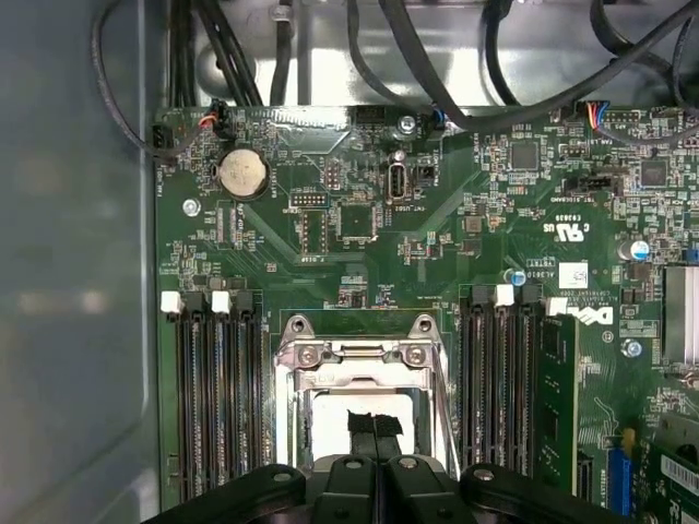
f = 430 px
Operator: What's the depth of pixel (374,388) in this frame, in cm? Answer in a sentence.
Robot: The camera is separated from pixel (374,388) by 18.6 centimeters.
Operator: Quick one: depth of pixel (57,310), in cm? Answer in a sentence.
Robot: The distance between the lens and pixel (57,310) is 13.0 centimeters.
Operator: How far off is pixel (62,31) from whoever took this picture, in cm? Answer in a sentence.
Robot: Pixel (62,31) has a depth from the camera of 13.2 centimeters.
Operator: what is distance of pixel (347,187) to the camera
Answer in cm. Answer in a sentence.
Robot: Looking through the camera, pixel (347,187) is about 19.1 centimeters away.
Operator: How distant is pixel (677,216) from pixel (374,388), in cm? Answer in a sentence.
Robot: The distance from pixel (374,388) to pixel (677,216) is 15.5 centimeters.
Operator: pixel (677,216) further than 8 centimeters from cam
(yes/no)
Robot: yes
